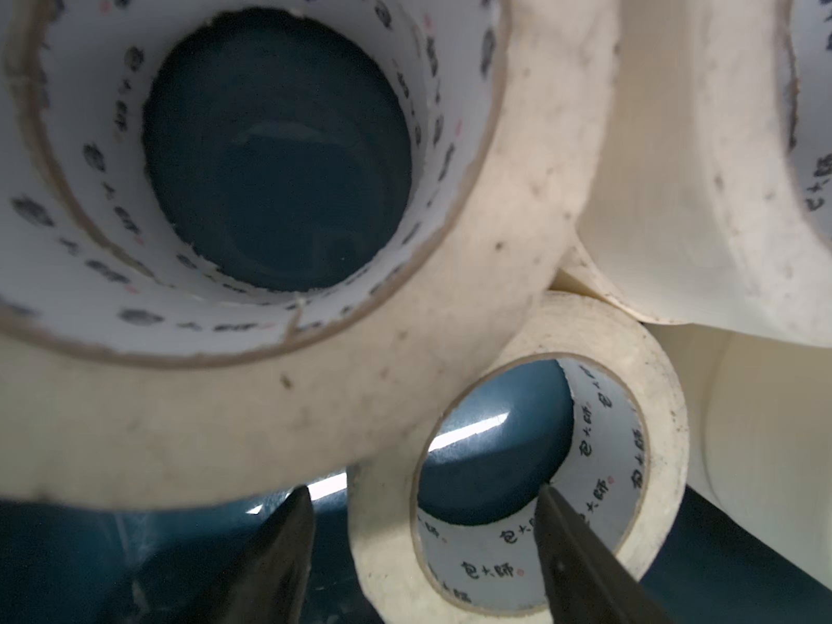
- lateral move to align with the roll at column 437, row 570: Right 0.5 cm.
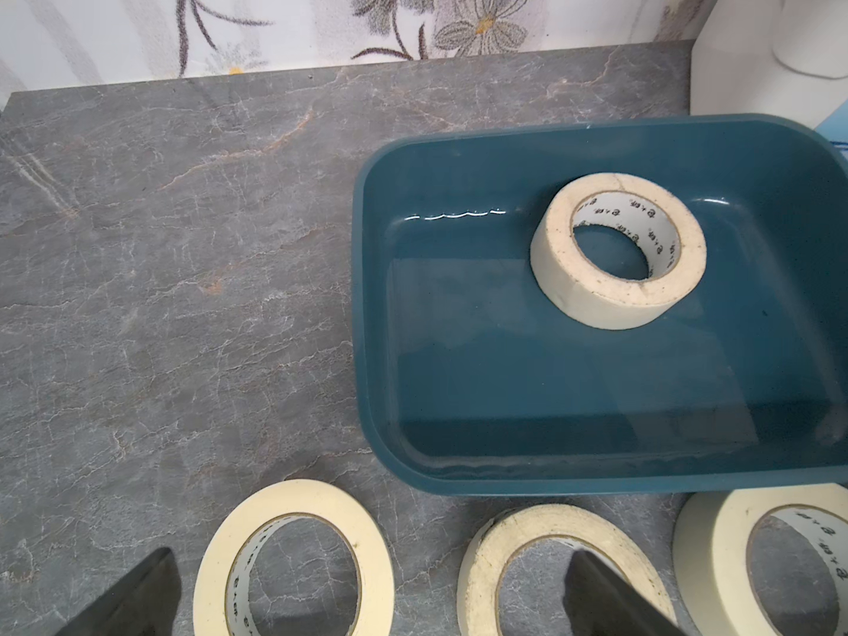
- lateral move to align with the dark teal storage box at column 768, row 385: Right 29.1 cm.
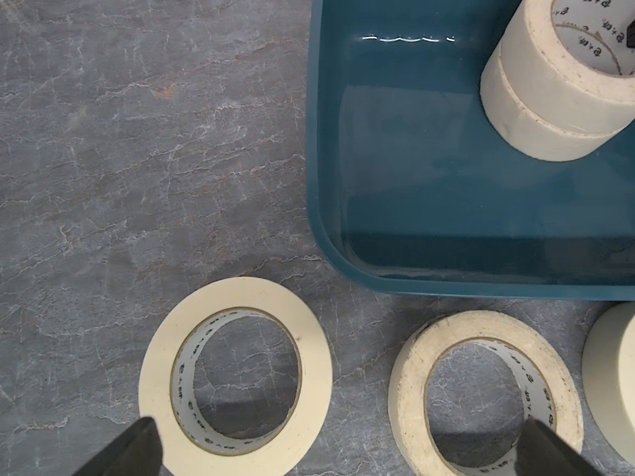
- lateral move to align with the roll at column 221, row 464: Left 6.4 cm.
